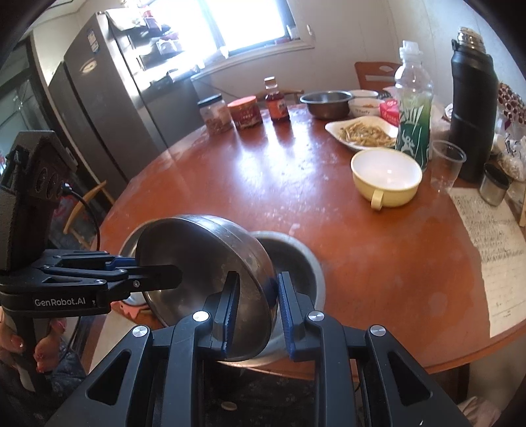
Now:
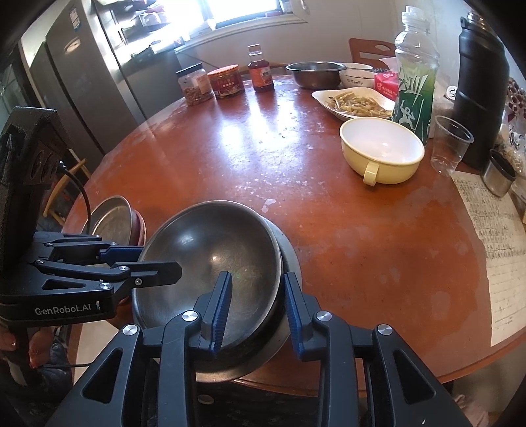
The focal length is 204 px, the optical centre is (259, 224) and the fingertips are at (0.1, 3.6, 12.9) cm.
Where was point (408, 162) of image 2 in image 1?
[408, 187]
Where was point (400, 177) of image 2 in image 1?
[402, 200]
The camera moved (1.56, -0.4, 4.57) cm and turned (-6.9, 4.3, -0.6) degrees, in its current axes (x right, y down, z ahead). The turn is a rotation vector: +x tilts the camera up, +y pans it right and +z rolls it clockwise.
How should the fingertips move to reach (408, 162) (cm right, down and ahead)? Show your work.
Match in image 1: (408, 187)
Lens distortion: too large to triangulate
Estimated depth ≈ 16.6 cm
Right of the camera ≈ 15.8 cm
Down from the camera ≈ -6.6 cm
Offset = (right, down, depth) - fingertips = (15.8, -6.6, 16.6) - (0.1, 3.6, 12.9) = (15.7, -10.2, 3.7) cm
Would closing now pinch that exact spot? no
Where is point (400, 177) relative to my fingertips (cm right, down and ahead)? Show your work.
Match in image 1: (402, 200)
Lens distortion: too large to triangulate
Estimated depth ≈ 18.7 cm
Right of the camera ≈ 16.1 cm
Down from the camera ≈ -5.4 cm
Offset = (right, down, depth) - fingertips = (16.1, -5.4, 18.7) - (0.1, 3.6, 12.9) = (16.0, -9.0, 5.8) cm
Would closing now pinch that exact spot? no
